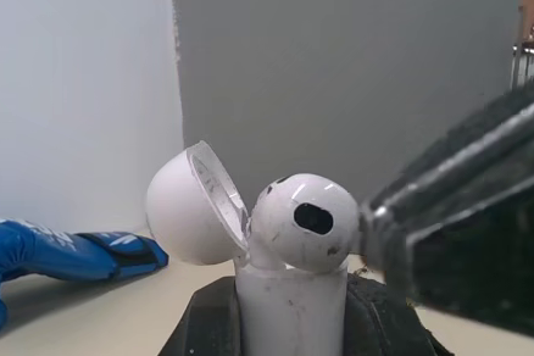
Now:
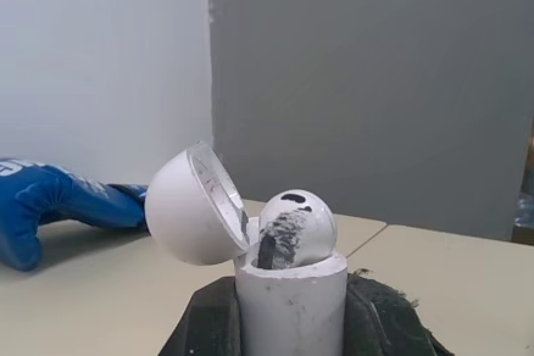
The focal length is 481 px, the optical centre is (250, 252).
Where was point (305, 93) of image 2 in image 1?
[273, 129]
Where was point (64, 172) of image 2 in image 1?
[26, 227]
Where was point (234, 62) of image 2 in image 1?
[200, 103]
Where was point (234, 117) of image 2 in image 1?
hidden
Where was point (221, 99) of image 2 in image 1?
[189, 140]
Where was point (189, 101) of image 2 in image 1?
[157, 144]
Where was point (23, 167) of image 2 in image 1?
out of view
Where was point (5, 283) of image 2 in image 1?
out of view
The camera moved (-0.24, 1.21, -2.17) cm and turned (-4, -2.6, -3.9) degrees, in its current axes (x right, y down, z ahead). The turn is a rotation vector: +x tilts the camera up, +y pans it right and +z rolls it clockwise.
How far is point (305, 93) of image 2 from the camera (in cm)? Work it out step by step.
Same point in image 1: (273, 129)
Lens distortion: small
With the camera's turn undone = (273, 129) rotated by (4, 2.6, 3.9) degrees = (305, 95)
Parallax in y = 95 − 93 = 2 px, too small to triangulate
Depth ≈ 79.1 cm
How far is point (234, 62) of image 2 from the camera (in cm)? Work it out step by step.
Same point in image 1: (200, 103)
Lens distortion: small
With the camera's turn undone = (200, 103) rotated by (4, 2.6, 3.9) degrees = (233, 63)
Parallax in x = 233 − 234 = -1 px, too small to triangulate
Depth ≈ 83.9 cm
